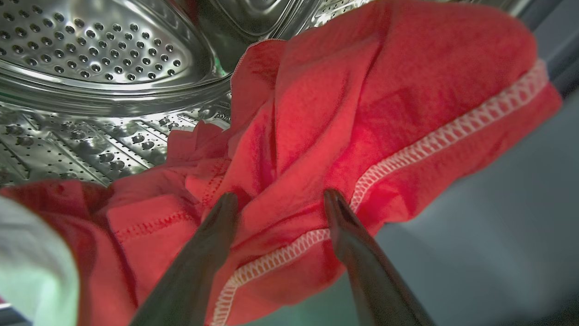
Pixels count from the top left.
Query: distance camera the perforated steel drum at (86, 47)
Result: 0.248 m
Query: How far does the camera sit from the spot at pixel (84, 220)?
Result: 0.100 m
Query: Which of the spot at pixel (91, 246) and the spot at pixel (262, 27) is at the front, depth-wise?
Result: the spot at pixel (91, 246)
